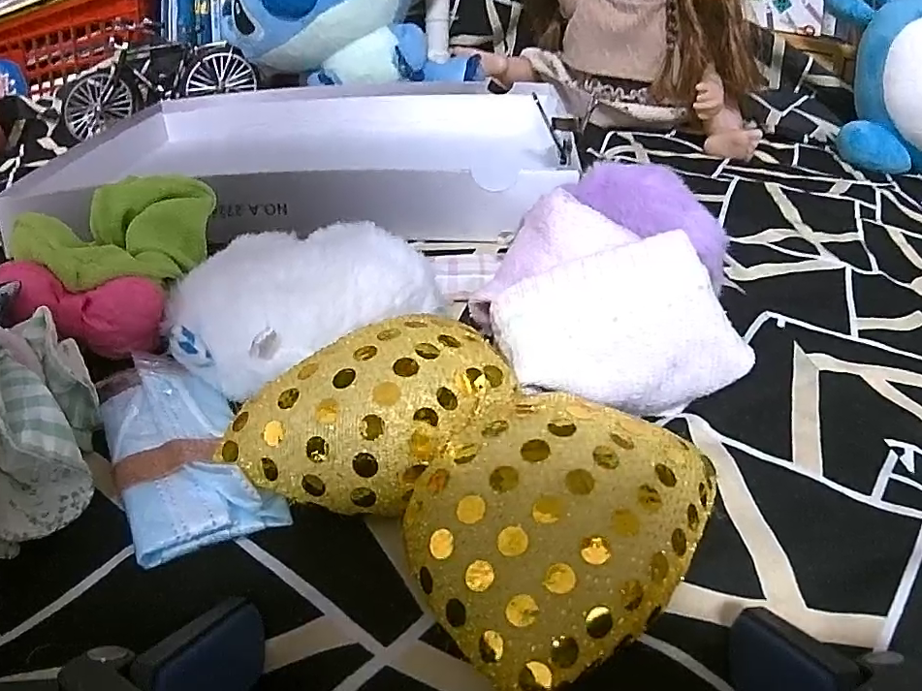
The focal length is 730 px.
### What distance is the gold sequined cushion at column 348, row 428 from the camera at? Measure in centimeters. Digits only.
16

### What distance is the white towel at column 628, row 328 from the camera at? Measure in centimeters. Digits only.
19

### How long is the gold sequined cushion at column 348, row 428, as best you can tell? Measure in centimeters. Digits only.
6

